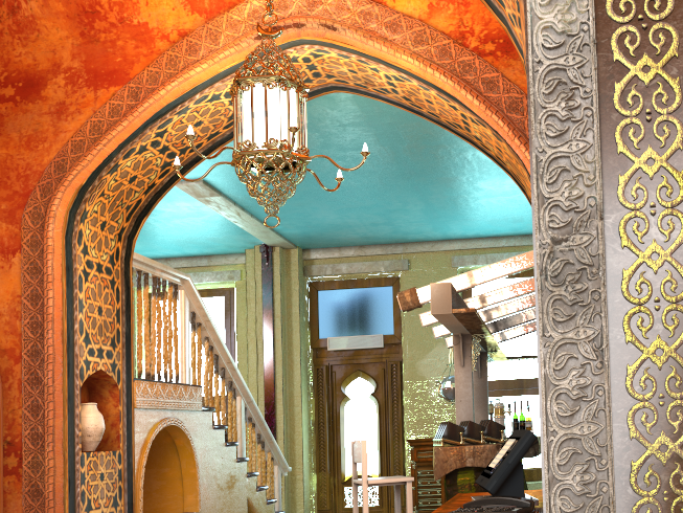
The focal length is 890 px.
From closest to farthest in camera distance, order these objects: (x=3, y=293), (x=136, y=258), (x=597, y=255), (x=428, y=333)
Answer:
1. (x=597, y=255)
2. (x=3, y=293)
3. (x=136, y=258)
4. (x=428, y=333)

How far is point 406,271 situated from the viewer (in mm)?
14555

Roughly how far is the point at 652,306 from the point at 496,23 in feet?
13.6

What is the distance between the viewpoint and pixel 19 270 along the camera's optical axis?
7.27 meters

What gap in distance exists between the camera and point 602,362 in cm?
298

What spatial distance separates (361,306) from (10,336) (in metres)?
8.10

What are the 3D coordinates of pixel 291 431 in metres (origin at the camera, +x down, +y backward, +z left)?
(2.76, -14.15, 0.75)

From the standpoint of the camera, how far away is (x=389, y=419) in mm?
14289

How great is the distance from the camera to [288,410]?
46.7ft

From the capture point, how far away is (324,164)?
413 inches

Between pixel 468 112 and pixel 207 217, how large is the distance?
651 cm

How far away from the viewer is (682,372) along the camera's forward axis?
9.80 feet

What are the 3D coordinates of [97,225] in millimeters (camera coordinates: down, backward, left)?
(-216, -7744, 1931)

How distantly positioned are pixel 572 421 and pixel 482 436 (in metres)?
4.86

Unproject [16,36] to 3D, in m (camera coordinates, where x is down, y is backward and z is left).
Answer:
(-1.61, -7.54, 2.42)

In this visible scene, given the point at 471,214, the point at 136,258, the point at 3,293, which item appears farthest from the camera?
the point at 471,214

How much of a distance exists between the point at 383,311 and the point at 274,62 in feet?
29.8

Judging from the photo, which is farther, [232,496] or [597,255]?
[232,496]

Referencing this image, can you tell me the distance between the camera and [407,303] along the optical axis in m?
7.77

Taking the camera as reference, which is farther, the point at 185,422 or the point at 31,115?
the point at 185,422

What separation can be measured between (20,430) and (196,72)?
2.94 meters

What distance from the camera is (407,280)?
14.5m

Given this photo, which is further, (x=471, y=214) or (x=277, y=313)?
(x=277, y=313)
